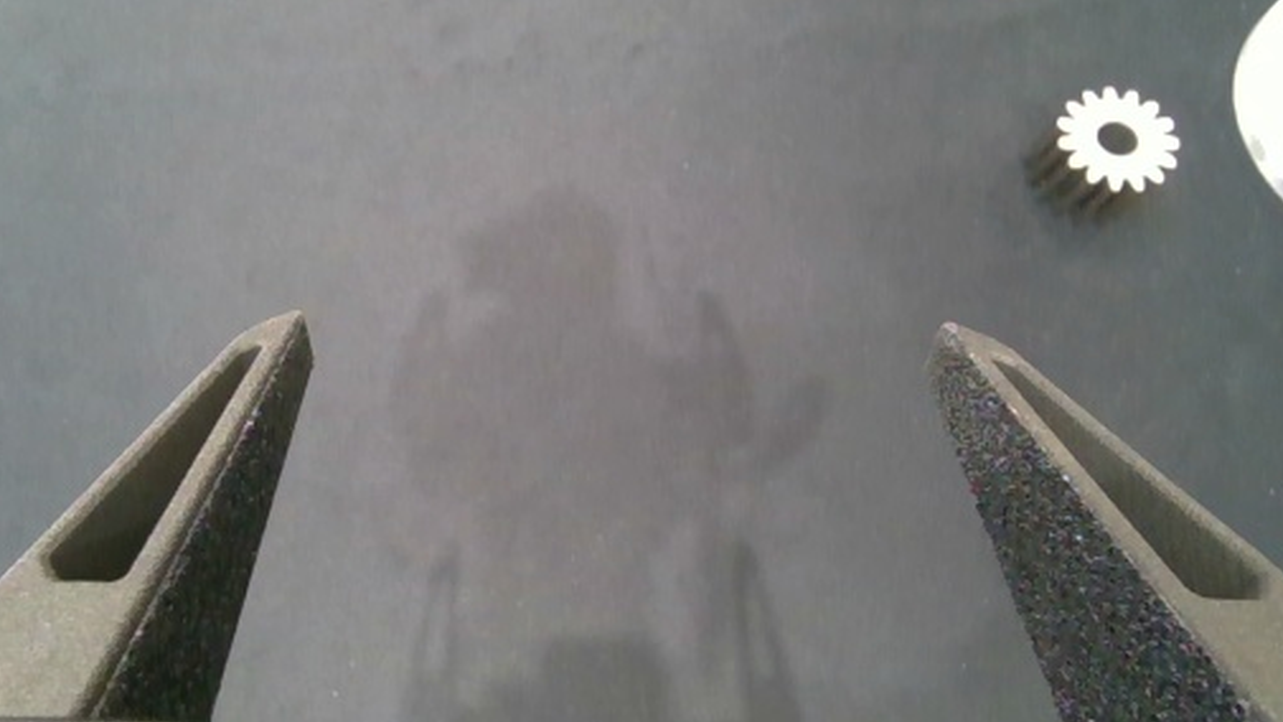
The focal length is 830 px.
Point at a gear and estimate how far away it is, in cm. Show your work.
Position in the image: (1106, 151)
Endpoints: (1057, 120), (1157, 185)
Apparent size = sqrt((1157 - 1057)**2 + (185 - 120)**2) = 119 px
Physical size ~ 4.2 cm
Depth = focal length * physical size / apparent size = 830 * 4.2 / 119 = 29.3 cm
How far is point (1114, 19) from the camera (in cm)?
34.5
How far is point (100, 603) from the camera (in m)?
0.073
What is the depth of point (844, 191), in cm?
32.7
